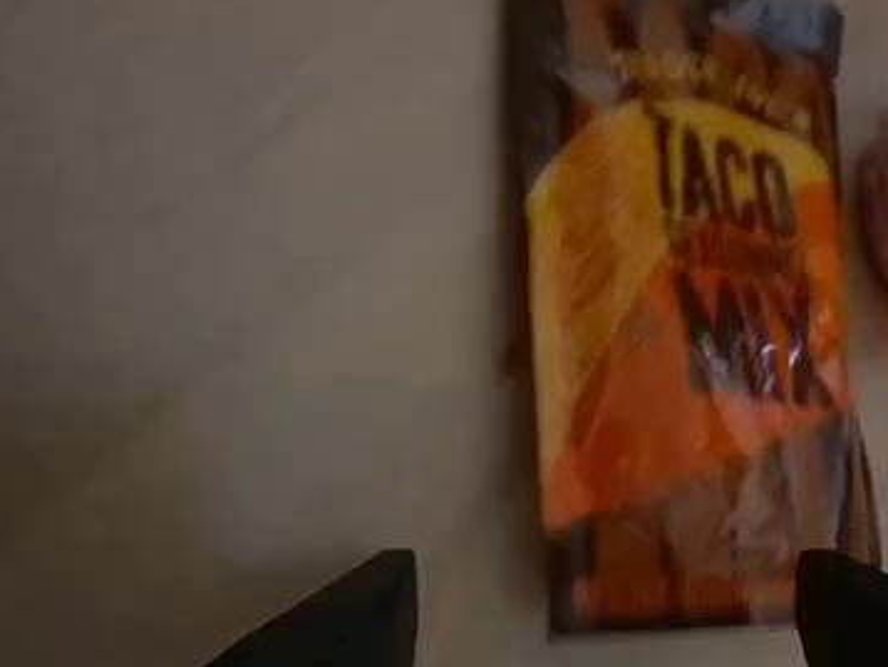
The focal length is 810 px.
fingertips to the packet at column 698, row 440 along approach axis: 2.9cm
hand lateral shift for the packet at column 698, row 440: Right by 1.6cm
